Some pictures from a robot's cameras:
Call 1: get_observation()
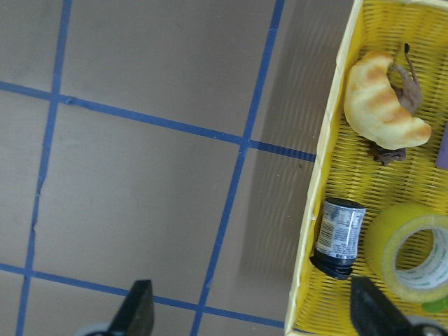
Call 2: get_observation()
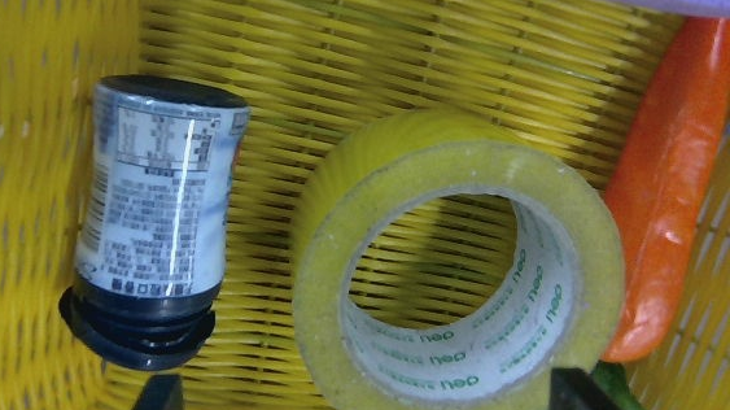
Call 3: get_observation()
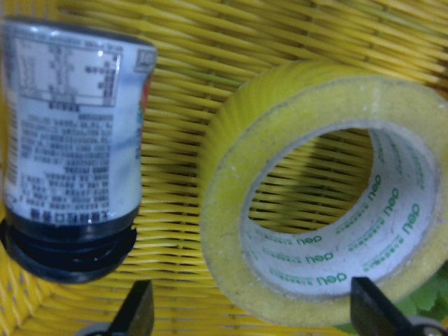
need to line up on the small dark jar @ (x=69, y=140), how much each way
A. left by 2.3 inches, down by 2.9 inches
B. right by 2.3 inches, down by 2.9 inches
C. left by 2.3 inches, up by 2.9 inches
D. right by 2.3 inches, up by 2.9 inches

C.

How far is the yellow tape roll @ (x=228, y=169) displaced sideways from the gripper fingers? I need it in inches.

Left by 0.4 inches

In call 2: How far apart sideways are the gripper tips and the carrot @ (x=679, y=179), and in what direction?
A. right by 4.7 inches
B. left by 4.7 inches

A.

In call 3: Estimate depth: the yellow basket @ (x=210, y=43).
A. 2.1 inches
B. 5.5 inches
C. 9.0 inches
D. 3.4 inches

B.

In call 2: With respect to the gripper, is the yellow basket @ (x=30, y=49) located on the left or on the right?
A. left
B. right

A.

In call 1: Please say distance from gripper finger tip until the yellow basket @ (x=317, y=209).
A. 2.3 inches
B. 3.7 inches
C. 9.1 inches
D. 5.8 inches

C.

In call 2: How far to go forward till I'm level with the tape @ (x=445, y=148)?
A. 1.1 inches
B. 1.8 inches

A.

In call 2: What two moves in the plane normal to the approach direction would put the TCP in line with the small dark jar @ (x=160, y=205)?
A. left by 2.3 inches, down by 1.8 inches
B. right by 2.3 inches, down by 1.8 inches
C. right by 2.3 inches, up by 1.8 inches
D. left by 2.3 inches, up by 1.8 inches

D.

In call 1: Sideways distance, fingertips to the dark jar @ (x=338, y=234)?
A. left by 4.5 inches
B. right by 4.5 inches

B.

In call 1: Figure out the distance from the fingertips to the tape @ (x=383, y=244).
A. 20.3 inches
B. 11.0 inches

B.

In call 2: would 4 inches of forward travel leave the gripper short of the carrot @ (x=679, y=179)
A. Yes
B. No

B.

